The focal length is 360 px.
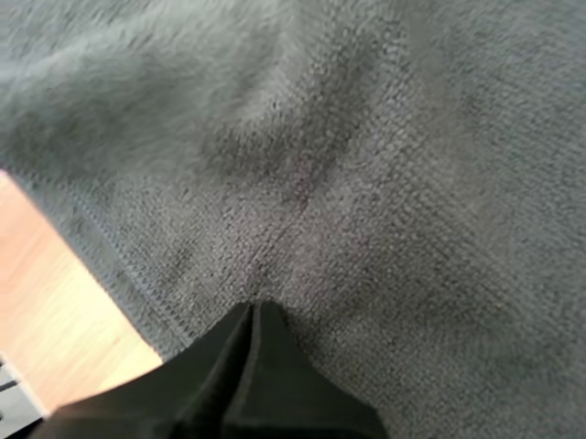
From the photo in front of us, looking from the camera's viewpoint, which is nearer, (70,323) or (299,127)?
(299,127)

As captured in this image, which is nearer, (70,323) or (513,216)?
(513,216)

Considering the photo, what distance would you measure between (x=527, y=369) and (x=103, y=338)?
0.456 feet

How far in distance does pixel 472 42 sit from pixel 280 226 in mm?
75

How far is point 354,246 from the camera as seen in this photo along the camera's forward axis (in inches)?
4.09

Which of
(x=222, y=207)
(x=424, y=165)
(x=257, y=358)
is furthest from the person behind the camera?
(x=222, y=207)

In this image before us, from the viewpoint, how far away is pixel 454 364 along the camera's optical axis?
100 mm

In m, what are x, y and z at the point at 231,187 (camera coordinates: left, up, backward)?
(0.021, 0.012, -0.116)

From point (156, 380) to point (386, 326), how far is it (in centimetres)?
6.7

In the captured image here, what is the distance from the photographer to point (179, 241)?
0.121 meters

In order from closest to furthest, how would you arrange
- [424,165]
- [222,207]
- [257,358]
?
1. [257,358]
2. [424,165]
3. [222,207]

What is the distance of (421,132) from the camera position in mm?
98

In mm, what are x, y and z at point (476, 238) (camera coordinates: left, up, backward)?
(-49, -4, -96)

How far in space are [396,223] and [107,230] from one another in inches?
3.92

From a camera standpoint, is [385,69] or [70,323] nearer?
[385,69]

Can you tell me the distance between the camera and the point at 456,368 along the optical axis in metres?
0.100

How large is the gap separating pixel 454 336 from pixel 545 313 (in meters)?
0.023

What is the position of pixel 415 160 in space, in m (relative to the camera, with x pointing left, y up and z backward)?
(-0.033, 0.017, -0.098)

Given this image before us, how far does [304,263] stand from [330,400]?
0.053 meters

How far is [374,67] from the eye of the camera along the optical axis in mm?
98

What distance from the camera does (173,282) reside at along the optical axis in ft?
0.397

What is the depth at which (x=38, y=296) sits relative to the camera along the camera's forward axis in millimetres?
140

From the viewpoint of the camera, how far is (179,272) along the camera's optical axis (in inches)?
4.76
